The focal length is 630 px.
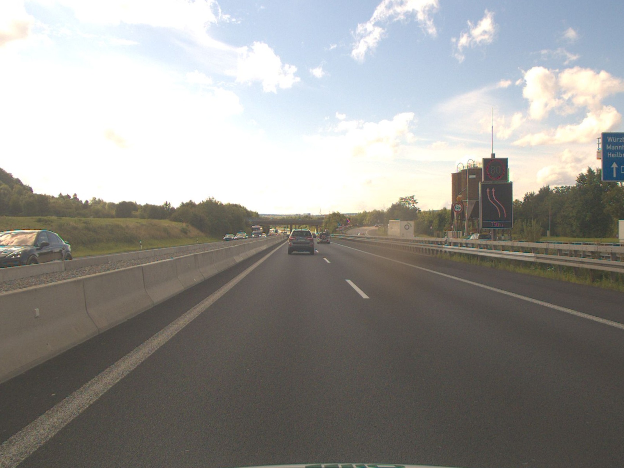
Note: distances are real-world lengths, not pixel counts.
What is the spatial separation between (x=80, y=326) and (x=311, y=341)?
319cm

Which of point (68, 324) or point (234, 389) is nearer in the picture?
point (234, 389)

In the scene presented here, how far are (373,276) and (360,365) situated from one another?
1491 cm

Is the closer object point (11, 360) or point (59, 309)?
point (11, 360)

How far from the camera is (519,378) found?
6735 mm

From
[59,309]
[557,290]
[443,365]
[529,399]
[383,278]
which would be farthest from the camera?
[383,278]

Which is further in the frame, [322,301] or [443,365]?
[322,301]

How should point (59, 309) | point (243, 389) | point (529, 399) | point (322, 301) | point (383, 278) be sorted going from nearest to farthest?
point (529, 399), point (243, 389), point (59, 309), point (322, 301), point (383, 278)

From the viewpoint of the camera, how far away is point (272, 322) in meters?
10.7

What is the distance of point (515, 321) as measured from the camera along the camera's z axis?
10862mm

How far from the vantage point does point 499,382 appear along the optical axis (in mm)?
6629

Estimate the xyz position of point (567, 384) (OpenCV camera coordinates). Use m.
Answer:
(2.64, 1.48, 6.47)

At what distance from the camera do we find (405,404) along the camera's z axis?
5.70 m

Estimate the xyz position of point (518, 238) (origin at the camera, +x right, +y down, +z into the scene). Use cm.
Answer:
(1070, 23, 3246)

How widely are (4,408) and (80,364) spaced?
1.79 meters

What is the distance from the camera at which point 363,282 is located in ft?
63.7

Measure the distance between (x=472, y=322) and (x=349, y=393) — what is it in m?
5.45

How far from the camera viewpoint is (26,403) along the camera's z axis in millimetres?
5632

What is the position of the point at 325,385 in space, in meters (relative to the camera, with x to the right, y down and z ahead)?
(0.14, 1.47, 6.40)

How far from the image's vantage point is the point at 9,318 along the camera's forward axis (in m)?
6.85

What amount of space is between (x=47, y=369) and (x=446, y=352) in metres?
4.82

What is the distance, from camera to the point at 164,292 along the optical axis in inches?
553

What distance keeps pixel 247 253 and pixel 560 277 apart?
20.1 m
